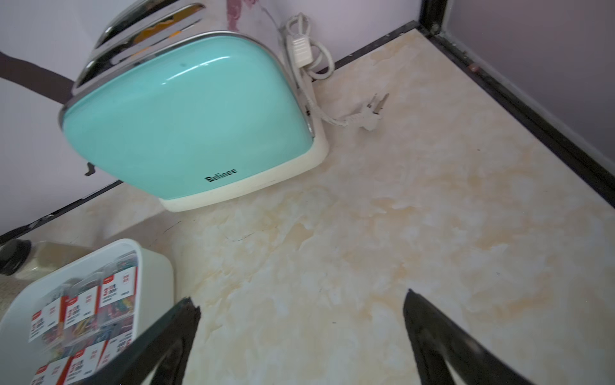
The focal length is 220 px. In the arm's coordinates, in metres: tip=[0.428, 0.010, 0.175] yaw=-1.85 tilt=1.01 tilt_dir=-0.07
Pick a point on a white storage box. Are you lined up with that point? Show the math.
White storage box: at (152, 277)
Where the gripper would land, going straight down: (352, 315)
Error right in the picture ≈ -0.244 m
Error up in the picture ≈ 0.038 m
Picture right, in the arm's axes = (cos(yaw), sin(yaw)) = (cos(-1.85), sin(-1.85)) = (-0.276, -0.961)
Picture up, in the arm's axes = (-sin(yaw), cos(yaw)) = (0.961, -0.276)
Move = error right × picture right + error up × picture up = -0.244 × (-0.276, -0.961) + 0.038 × (0.961, -0.276) = (0.104, 0.224) m
Target = tip + move = (0.428, 0.010) + (0.104, 0.224) = (0.532, 0.234) m
Distance to move = √(0.104² + 0.224²) = 0.247 m
Lined up (within 0.02 m)? 0.247 ≥ 0.02, so no
